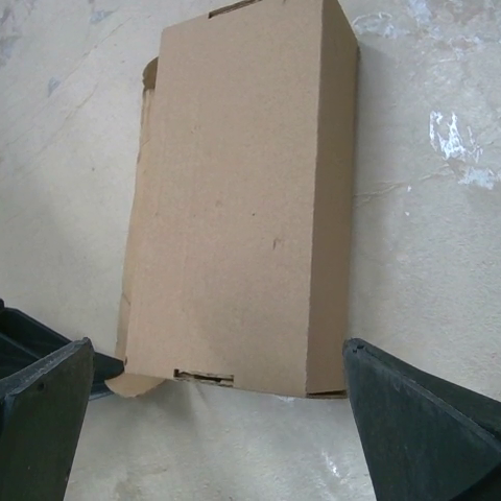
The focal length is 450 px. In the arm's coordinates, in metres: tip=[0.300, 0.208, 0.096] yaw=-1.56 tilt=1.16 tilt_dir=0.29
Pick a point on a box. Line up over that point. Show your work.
Box: at (236, 297)
Going straight down, the gripper lands at: (263, 343)
Error right in the image ≈ -0.011 m
Error up in the image ≈ 0.019 m
Image right, in the arm's axes = (cos(yaw), sin(yaw)) = (cos(-1.56), sin(-1.56)) = (0.011, -1.000)
Image up, in the arm's axes = (-sin(yaw), cos(yaw)) = (1.000, 0.011)
Move = error right × image right + error up × image up = -0.011 × (0.011, -1.000) + 0.019 × (1.000, 0.011) = (0.019, 0.011) m
Target = tip + move = (0.300, 0.208) + (0.019, 0.011) = (0.319, 0.219) m
Distance to move = √(0.019² + 0.011²) = 0.022 m
Already lined up (within 0.02 m)? 0.022 ≥ 0.02, so no
